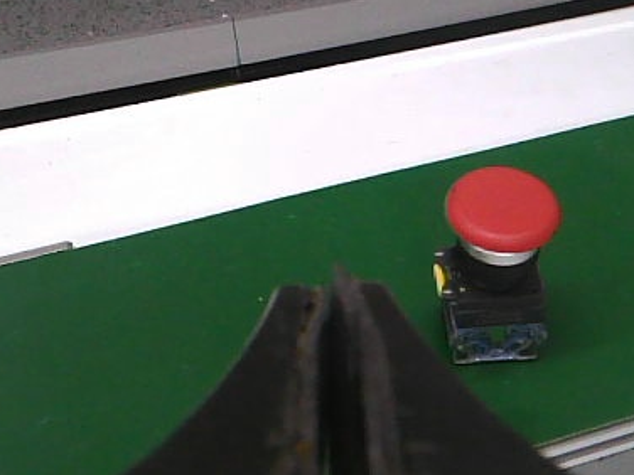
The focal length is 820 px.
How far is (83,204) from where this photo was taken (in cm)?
49.3

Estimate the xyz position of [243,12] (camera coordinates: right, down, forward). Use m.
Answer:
(-0.047, -0.145, 0.522)

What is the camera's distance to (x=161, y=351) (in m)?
0.339

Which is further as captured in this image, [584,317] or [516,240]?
[584,317]

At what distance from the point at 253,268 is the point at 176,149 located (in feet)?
0.599

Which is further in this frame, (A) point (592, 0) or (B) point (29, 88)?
(A) point (592, 0)

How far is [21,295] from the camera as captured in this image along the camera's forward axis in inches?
14.27

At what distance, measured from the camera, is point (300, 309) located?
0.106 m

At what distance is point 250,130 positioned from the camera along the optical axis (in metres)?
0.530

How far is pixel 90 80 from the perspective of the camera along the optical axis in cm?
54.4

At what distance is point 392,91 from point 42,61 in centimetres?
22.7

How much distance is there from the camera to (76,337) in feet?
1.136

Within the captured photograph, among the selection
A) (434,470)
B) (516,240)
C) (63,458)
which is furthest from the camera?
(63,458)

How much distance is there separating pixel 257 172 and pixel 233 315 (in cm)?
17.0

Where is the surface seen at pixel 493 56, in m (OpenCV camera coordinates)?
(0.123, -0.126, 0.567)

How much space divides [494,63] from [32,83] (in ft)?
1.017

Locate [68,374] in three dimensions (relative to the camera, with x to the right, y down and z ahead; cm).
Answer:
(-9.7, 5.3, 33.4)

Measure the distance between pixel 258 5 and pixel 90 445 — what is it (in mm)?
308

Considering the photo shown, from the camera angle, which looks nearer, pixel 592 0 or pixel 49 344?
pixel 49 344

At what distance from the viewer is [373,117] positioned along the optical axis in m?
0.532

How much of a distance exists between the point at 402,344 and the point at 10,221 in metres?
0.433

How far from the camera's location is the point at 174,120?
21.30 inches

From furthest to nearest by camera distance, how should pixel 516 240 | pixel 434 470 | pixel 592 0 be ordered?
pixel 592 0 > pixel 516 240 > pixel 434 470
